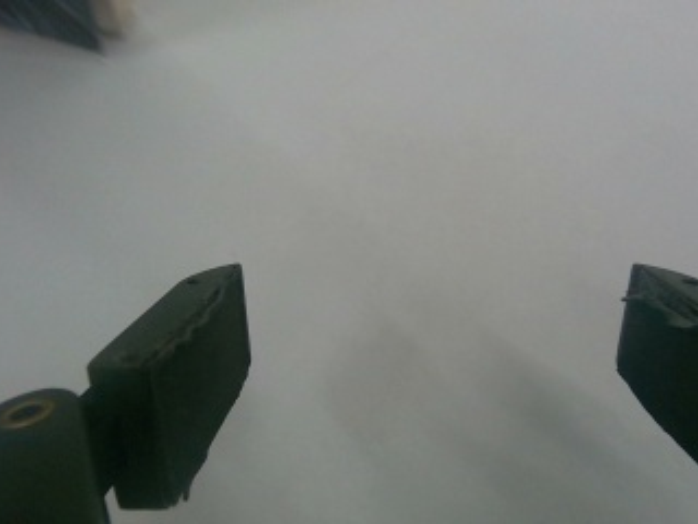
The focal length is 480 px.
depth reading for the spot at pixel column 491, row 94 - 0.17 m
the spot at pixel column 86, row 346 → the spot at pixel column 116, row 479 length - 0.07 m
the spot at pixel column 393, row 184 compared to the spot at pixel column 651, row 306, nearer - the spot at pixel column 651, row 306
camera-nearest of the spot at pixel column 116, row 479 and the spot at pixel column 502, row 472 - the spot at pixel column 116, row 479
